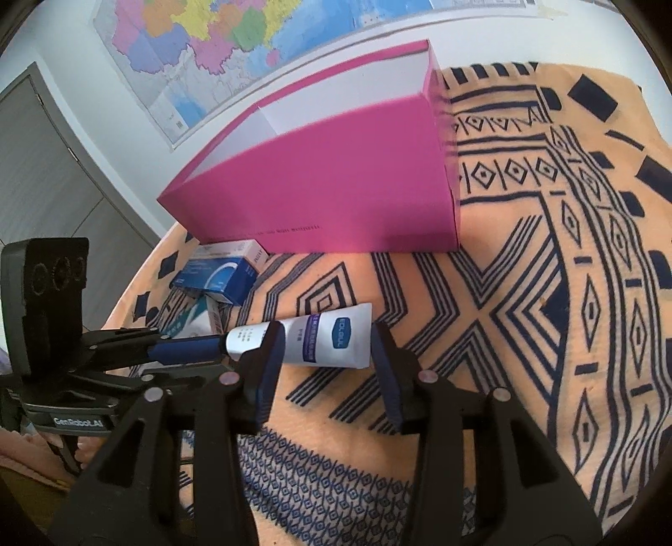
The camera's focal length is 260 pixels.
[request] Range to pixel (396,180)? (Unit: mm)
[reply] 129
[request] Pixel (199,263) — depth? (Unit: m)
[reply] 0.258
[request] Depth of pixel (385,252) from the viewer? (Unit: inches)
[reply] 7.3
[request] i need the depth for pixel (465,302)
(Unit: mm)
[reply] 130
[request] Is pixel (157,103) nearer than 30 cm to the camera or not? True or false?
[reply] false
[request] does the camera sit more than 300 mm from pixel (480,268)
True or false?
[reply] false
